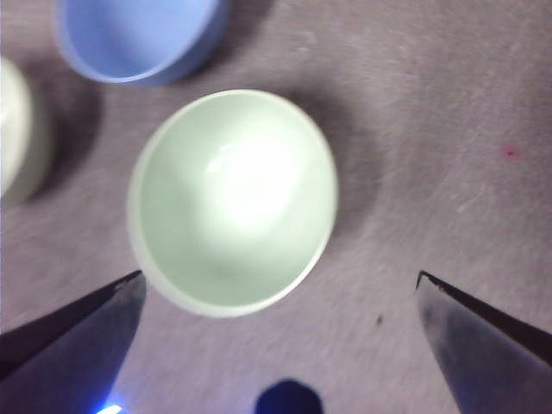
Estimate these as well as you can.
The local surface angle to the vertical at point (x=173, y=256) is 27°.
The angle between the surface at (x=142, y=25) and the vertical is 77°.
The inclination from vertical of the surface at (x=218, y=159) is 53°.
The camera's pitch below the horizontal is 72°.
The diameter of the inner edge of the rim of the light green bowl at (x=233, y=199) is 13.1cm.
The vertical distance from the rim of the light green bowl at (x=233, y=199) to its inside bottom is 5.3cm.
